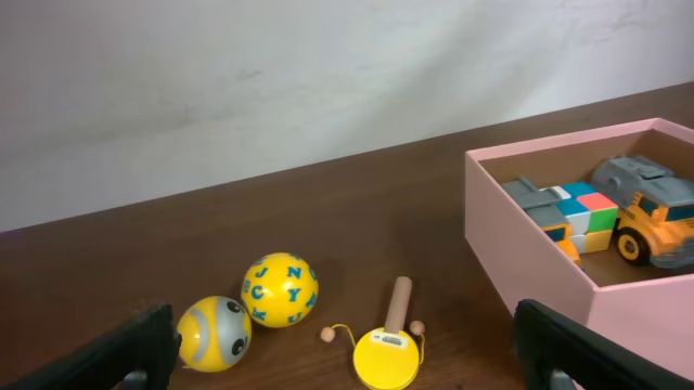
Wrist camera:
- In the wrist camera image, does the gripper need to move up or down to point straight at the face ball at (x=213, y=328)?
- Down
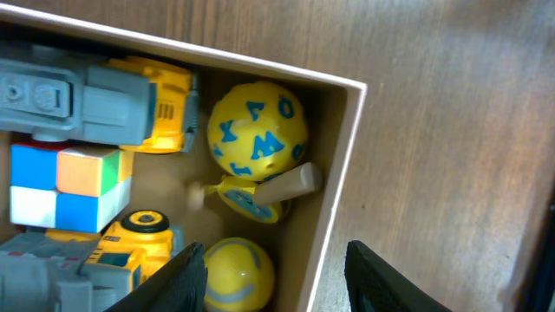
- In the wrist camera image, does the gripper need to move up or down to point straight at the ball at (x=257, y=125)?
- Up
